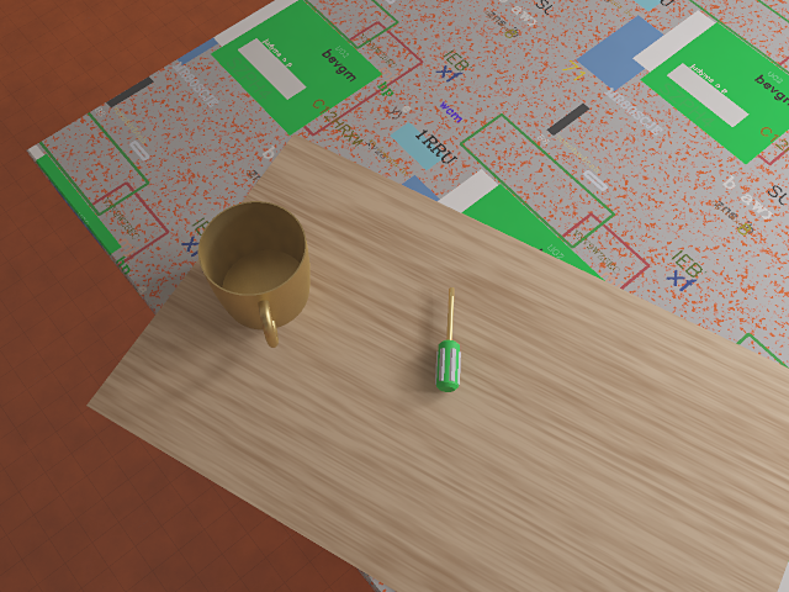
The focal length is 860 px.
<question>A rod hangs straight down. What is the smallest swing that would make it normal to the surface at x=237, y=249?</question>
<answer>84°</answer>
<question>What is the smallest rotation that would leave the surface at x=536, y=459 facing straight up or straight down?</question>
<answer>0°</answer>
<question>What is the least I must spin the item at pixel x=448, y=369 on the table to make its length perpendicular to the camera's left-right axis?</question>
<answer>5°</answer>
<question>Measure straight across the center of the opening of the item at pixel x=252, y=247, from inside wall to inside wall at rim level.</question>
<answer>97mm</answer>
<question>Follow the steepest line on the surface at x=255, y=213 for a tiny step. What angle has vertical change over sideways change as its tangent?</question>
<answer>89°</answer>
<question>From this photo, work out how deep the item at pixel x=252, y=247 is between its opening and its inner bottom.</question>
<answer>82mm</answer>
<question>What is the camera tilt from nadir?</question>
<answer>26°</answer>
